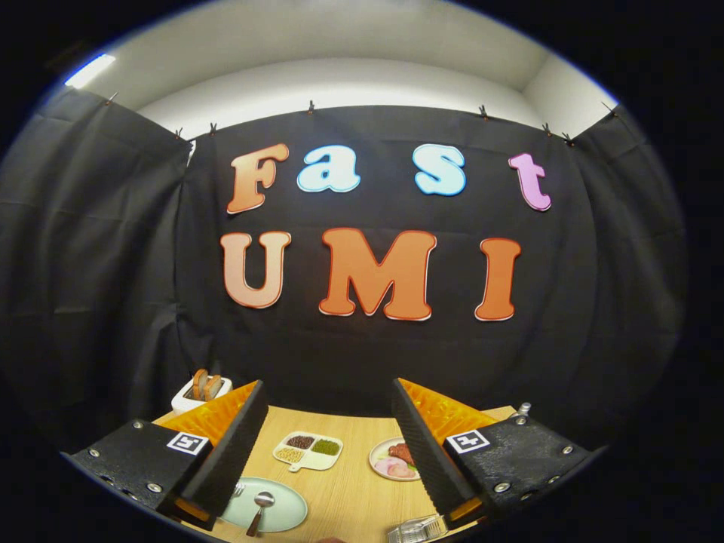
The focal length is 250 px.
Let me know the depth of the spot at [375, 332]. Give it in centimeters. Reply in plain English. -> The z-distance from the camera to the spot at [375, 332] is 79.3 cm.
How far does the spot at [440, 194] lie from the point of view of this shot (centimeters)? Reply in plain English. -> The spot at [440, 194] appears at a camera distance of 78.3 cm.
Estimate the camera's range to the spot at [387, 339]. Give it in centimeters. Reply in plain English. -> From where the picture was taken, the spot at [387, 339] is about 78.9 cm away.
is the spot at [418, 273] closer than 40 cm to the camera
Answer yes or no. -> no
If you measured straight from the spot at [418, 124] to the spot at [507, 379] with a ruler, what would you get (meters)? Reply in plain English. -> The Euclidean distance from the spot at [418, 124] to the spot at [507, 379] measures 1.170 m.
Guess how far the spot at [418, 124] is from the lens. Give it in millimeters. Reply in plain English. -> From the lens, the spot at [418, 124] is about 797 mm away.
